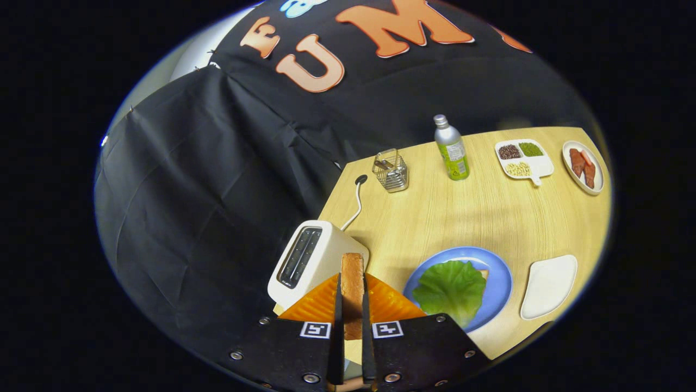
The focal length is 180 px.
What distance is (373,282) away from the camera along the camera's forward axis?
12.3cm

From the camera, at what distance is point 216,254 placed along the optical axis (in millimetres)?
583

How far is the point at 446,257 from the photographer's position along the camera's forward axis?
0.967 feet

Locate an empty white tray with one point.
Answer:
(549, 286)

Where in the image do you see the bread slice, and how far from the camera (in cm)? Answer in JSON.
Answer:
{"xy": [352, 283], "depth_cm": 11.9}

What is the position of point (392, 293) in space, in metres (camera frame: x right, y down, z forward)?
(0.027, 0.071, 0.105)

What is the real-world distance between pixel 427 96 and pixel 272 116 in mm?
849

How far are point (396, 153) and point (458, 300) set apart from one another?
462 mm

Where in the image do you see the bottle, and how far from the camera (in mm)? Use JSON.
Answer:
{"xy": [451, 149], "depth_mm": 341}

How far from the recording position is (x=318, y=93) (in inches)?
27.38

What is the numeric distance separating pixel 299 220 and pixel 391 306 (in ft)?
3.233

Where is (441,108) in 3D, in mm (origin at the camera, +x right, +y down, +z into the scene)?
(321, -394, 502)

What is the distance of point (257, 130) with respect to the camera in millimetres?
866

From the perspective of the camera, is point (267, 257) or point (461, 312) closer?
point (461, 312)

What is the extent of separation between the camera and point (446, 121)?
0.306 m

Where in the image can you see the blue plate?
(500, 283)

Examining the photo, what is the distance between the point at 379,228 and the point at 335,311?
1.343 ft

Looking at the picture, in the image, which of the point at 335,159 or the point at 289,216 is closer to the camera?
the point at 289,216

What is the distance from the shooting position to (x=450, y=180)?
1.426ft

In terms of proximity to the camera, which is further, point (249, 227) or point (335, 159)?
point (335, 159)

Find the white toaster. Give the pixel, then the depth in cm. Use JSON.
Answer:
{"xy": [304, 261], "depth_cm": 31.2}

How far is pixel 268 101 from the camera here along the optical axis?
83.3 cm
